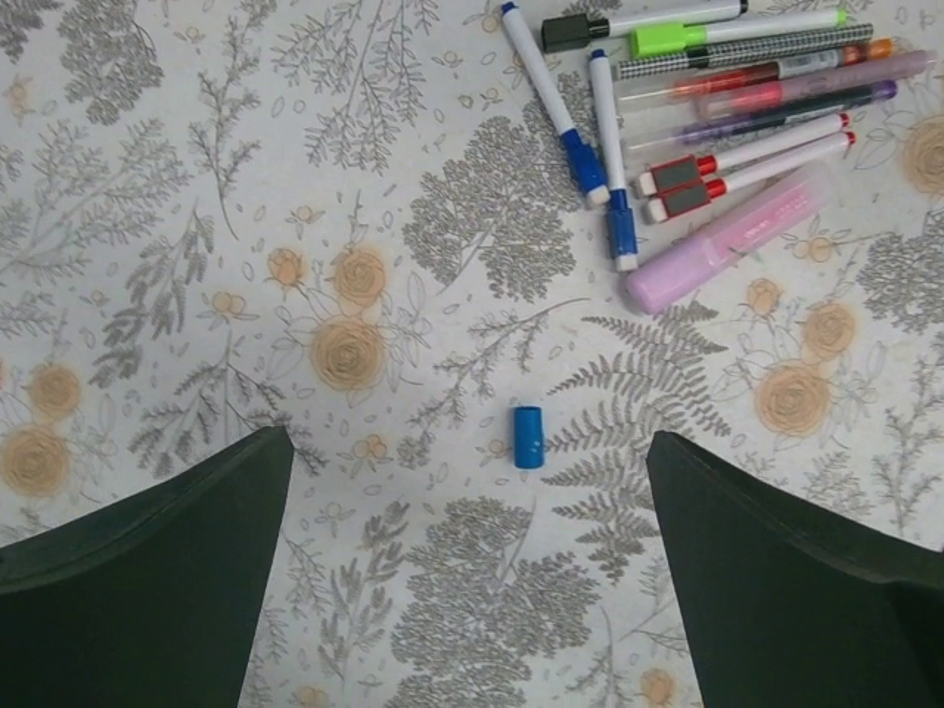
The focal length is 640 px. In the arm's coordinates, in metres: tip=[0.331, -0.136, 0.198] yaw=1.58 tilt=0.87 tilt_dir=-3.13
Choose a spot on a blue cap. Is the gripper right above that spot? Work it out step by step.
Blue cap: pixel (527, 413)
Going straight down, the gripper lands at: (478, 394)
Gap right in the image ≈ 0.025 m
Gap up in the image ≈ -0.009 m
Image right, in the arm's axes = (cos(yaw), sin(yaw)) = (cos(1.58), sin(1.58)) = (-0.009, 1.000)
Image up, in the arm's axes = (-sin(yaw), cos(yaw)) = (-1.000, -0.009)
Move = gap right × image right + gap up × image up = 0.025 × (-0.009, 1.000) + (-0.009) × (-1.000, -0.009) = (0.009, 0.025) m
New position = tip + move = (0.331, -0.136) + (0.009, 0.025) = (0.340, -0.111) m
Distance to move = √(0.009² + 0.025²) = 0.027 m
Lined up (within 0.02 m)? 0.027 ≥ 0.02, so no
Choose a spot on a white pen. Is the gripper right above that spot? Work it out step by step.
White pen: pixel (623, 242)
Going straight down, the gripper lands at: (478, 394)
Gap right in the image ≈ 0.073 m
Gap up in the image ≈ 0.077 m
Image right, in the arm's axes = (cos(yaw), sin(yaw)) = (cos(1.58), sin(1.58)) = (-0.009, 1.000)
Image up, in the arm's axes = (-sin(yaw), cos(yaw)) = (-1.000, -0.009)
Move = gap right × image right + gap up × image up = 0.073 × (-0.009, 1.000) + 0.077 × (-1.000, -0.009) = (-0.078, 0.072) m
New position = tip + move = (0.331, -0.136) + (-0.078, 0.072) = (0.253, -0.064) m
Distance to move = √((-0.078)² + 0.072²) = 0.106 m
Lined up (within 0.02 m)? 0.106 ≥ 0.02, so no
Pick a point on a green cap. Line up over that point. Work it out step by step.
Green cap: pixel (658, 40)
Going straight down, the gripper lands at: (478, 394)
Gap right in the image ≈ 0.091 m
Gap up in the image ≈ 0.177 m
Image right, in the arm's axes = (cos(yaw), sin(yaw)) = (cos(1.58), sin(1.58)) = (-0.009, 1.000)
Image up, in the arm's axes = (-sin(yaw), cos(yaw)) = (-1.000, -0.009)
Move = gap right × image right + gap up × image up = 0.091 × (-0.009, 1.000) + 0.177 × (-1.000, -0.009) = (-0.178, 0.089) m
New position = tip + move = (0.331, -0.136) + (-0.178, 0.089) = (0.153, -0.047) m
Distance to move = √((-0.178)² + 0.089²) = 0.199 m
Lined up to begin with (within 0.02 m)? 0.199 ≥ 0.02, so no
